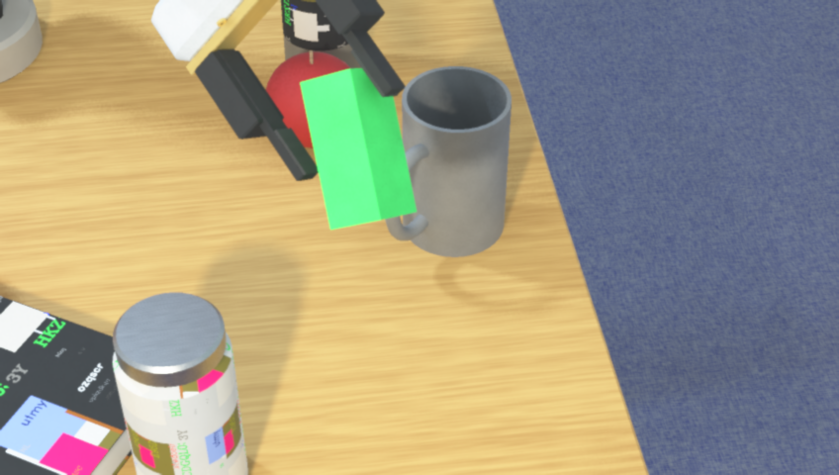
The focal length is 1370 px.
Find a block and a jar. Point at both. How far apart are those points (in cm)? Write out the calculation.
Block: pixel (357, 149), depth ≈ 61.4 cm
Jar: pixel (179, 387), depth ≈ 69.7 cm
Gap in the image plane ≈ 14.9 cm
Depth gap = 69.7 - 61.4 = 8.3 cm
Straight-line distance = √(gap in the image plane² + depth gap²) = √(14.9² + 8.3²) = 17.1 cm
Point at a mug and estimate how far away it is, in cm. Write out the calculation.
Location: (455, 160)
Edges: (440, 254), (465, 67)
Apparent size = √((465 - 440)² + (254 - 67)²) = 189 px
Actual size ≈ 12.7 cm
Distance = focal length × actual size / apparent size = 1370 × 12.7 / 189 = 92.1 cm
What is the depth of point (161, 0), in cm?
66.8
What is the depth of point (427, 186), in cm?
89.5
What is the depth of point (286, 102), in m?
0.974
